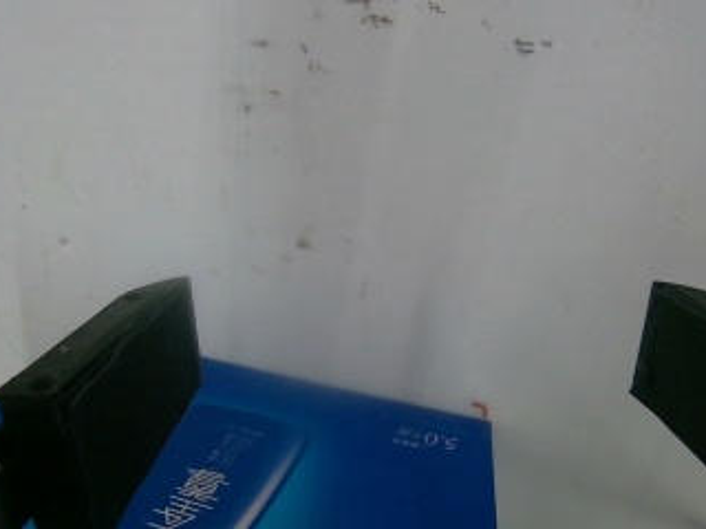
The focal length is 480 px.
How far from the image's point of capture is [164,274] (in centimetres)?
28.9

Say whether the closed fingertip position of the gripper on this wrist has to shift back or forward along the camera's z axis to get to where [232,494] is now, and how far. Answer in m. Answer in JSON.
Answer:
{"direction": "forward", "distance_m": 0.088}

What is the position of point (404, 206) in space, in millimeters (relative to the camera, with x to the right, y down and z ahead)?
(27, -30, 245)

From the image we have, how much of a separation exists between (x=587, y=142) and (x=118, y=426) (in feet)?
0.723

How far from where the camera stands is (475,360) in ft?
0.854

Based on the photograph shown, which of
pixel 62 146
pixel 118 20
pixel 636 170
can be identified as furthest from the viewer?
pixel 62 146

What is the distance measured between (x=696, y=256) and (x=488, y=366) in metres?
0.114

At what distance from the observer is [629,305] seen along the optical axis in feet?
0.768

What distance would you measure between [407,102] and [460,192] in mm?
51

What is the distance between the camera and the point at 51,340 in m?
0.324

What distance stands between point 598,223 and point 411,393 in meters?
0.135

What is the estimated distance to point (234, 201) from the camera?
26.5 cm

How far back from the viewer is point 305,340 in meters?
0.280

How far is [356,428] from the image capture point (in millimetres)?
248

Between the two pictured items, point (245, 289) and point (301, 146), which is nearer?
point (301, 146)

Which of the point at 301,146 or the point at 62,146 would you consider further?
the point at 62,146

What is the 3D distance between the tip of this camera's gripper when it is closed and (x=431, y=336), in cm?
15.5

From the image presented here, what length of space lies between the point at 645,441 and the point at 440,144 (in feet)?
0.638

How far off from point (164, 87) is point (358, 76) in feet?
0.344

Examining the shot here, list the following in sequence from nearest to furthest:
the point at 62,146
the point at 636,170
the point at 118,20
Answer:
the point at 636,170, the point at 118,20, the point at 62,146

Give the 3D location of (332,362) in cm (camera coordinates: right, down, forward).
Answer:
(-1.2, 5.7, 28.0)

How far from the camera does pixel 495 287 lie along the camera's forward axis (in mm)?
246

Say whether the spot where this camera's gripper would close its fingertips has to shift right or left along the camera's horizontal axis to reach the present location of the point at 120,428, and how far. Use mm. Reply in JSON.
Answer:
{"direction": "left", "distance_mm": 47}

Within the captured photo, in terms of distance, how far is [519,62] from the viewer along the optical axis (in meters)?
0.215

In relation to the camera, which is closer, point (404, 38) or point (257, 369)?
point (404, 38)

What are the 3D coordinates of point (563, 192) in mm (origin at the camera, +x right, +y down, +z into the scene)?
(101, -34, 226)

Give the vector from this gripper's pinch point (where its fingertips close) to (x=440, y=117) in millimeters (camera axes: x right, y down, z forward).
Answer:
(29, -78, 116)
